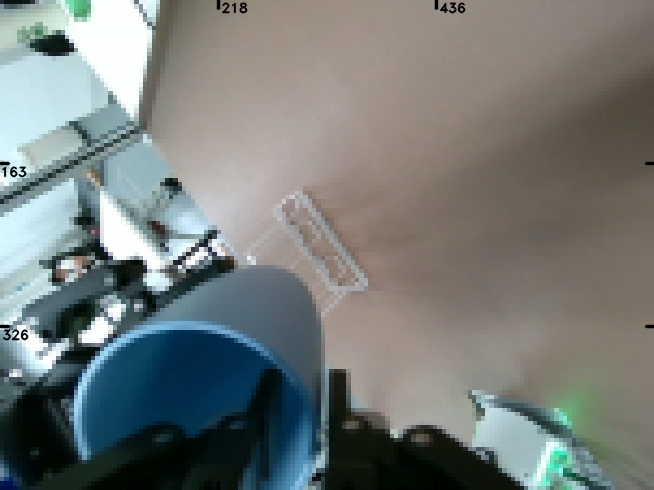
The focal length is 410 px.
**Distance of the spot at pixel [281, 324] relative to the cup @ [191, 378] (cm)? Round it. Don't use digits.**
eight centimetres

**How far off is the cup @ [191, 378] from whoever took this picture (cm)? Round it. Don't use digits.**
twenty centimetres

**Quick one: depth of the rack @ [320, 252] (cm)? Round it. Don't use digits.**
eighty-eight centimetres

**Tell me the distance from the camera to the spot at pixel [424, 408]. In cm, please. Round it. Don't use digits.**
one hundred two centimetres

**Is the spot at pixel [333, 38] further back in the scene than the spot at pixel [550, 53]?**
yes

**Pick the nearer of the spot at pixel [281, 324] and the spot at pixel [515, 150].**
the spot at pixel [281, 324]

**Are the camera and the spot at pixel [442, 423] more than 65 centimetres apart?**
yes

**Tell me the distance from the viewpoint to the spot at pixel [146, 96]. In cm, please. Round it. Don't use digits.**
ninety-nine centimetres

